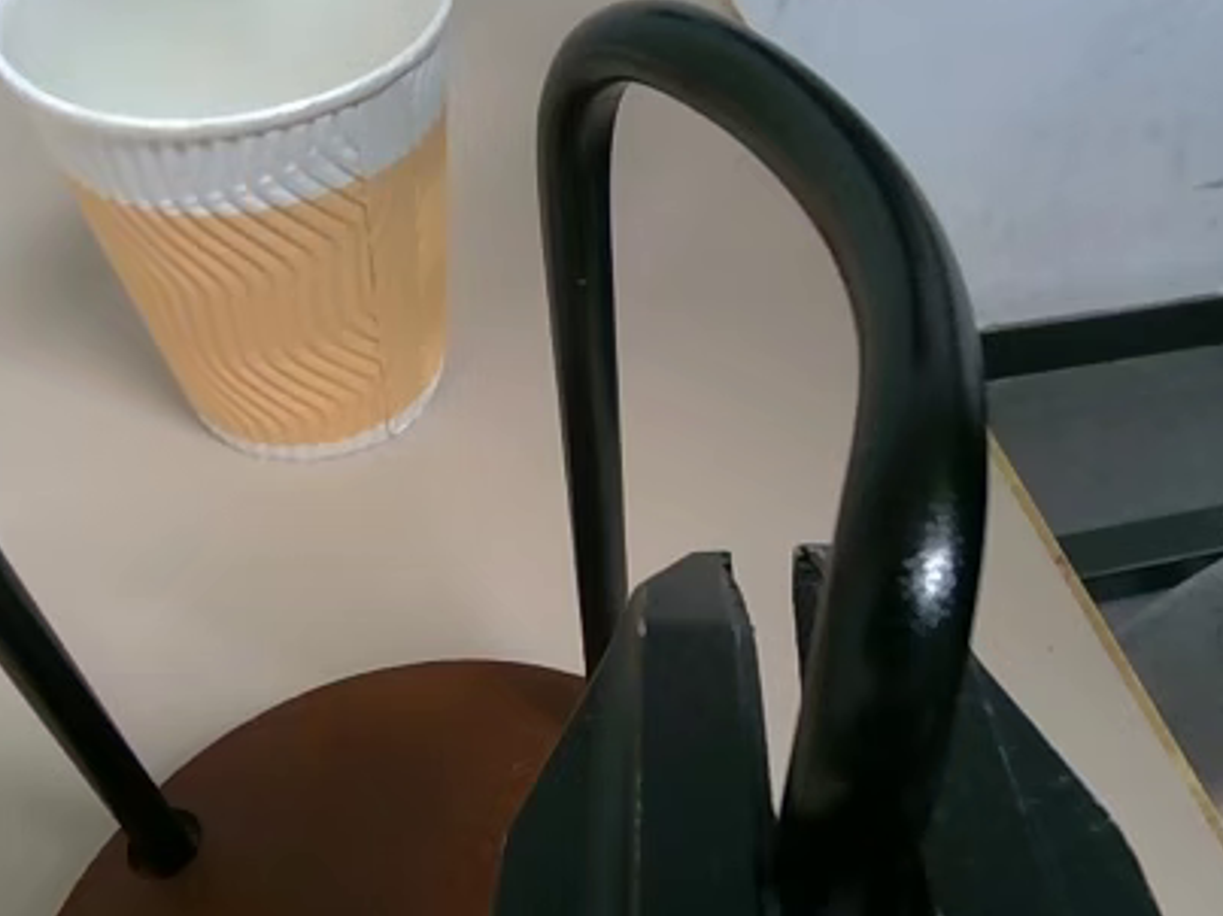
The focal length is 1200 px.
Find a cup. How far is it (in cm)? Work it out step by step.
Pixel: (226, 53)
Endpoints: (65, 174), (444, 174)
Apparent size = 444 - 65 = 379 px
Real size ~ 6.3 cm
Distance = focal length * real size / apparent size = 1200 * 6.3 / 379 = 19.9 cm
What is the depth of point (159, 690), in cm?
21.1
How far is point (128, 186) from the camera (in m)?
0.192
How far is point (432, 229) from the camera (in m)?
0.225
